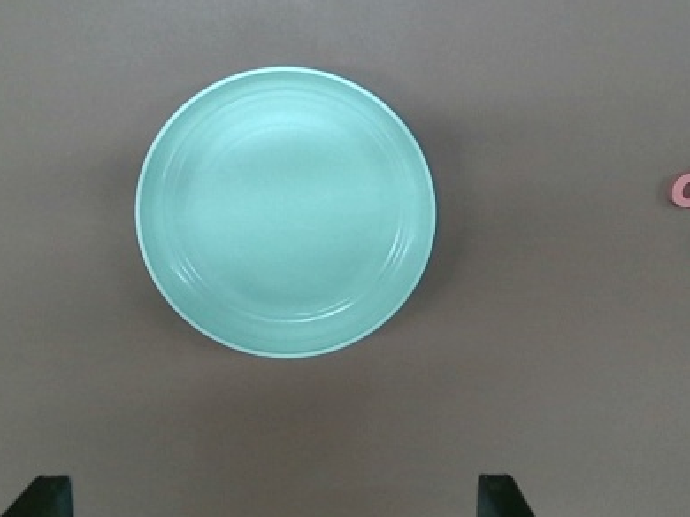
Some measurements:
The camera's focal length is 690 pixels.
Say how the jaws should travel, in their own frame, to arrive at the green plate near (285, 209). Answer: 14 mm to the left, then 49 mm up, then 312 mm forward.
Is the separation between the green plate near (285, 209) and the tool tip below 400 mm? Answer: Yes.
